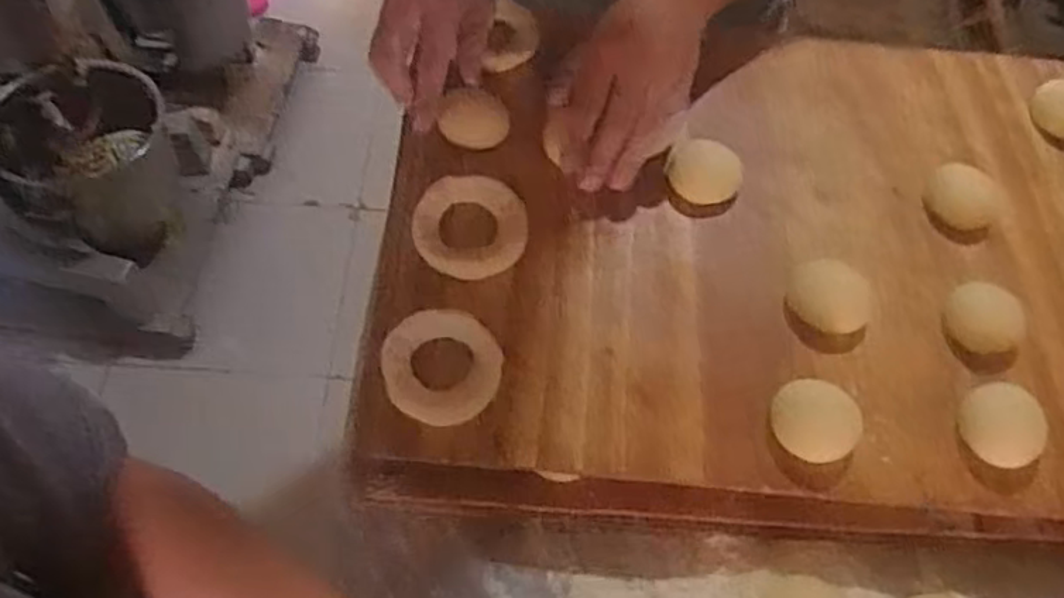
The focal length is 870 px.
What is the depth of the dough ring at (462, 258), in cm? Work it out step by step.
Opposite edges: (410, 227), (528, 227)
True size ≈ 8.4 cm
Apparent size = 528 - 410 = 118 px
Distance = focal length × true size / apparent size = 870 × 8.4 / 118 = 61.9 cm
